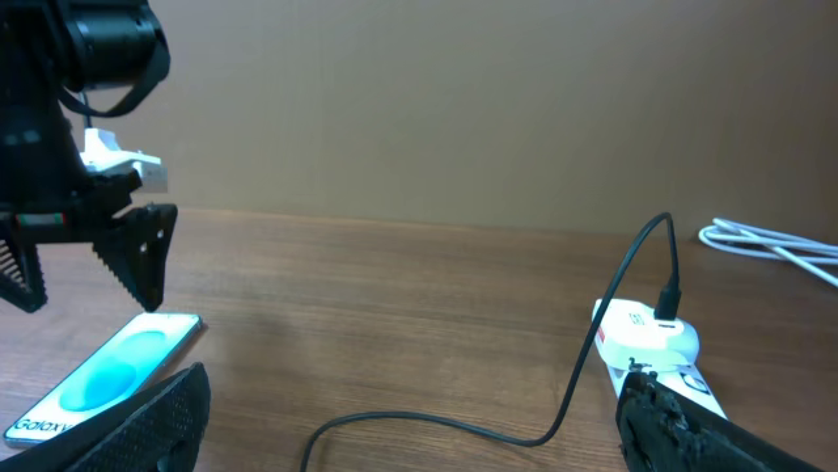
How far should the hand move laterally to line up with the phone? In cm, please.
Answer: left: 24.4 centimetres
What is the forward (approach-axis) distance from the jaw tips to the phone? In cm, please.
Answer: 19.8 centimetres
